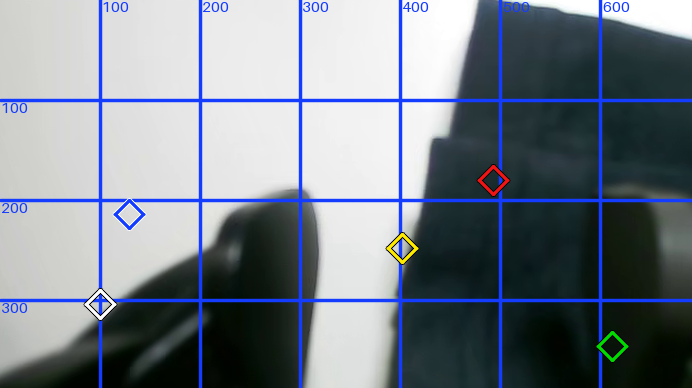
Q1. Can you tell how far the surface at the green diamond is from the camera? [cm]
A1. 8.7 cm

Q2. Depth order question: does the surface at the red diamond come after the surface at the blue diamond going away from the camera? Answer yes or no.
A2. No

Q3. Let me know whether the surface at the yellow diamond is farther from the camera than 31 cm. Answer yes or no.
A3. No

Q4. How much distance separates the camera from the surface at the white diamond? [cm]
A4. 16.1 cm

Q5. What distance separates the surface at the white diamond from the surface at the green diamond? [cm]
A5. 12.5 cm

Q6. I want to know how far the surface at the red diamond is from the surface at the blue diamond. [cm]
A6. 9.3 cm

